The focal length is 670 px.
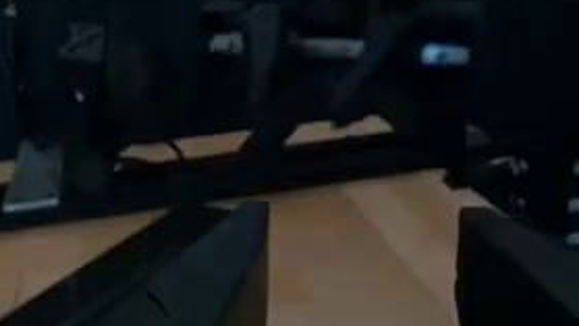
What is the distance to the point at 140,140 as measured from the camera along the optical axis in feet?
2.48

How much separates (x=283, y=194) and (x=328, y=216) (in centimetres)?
6.5

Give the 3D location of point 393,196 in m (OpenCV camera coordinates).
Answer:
(0.101, 0.032, 0.662)

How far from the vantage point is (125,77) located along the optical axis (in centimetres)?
59.3

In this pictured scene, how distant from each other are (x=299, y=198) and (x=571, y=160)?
1.037 feet

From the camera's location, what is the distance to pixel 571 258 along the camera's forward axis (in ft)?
0.27

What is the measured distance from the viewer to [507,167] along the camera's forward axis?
0.73m

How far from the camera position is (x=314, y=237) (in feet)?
1.93

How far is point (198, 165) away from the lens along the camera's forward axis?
691 mm

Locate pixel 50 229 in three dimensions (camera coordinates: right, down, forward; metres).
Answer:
(-0.221, 0.061, 0.626)

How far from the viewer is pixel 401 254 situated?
55.8 centimetres

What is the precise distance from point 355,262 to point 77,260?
0.764 ft

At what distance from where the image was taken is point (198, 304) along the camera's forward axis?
72 millimetres

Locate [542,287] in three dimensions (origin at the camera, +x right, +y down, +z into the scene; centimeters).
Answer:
(2.8, 1.3, 7.4)

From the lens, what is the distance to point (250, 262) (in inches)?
3.28

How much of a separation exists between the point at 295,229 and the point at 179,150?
0.20 meters
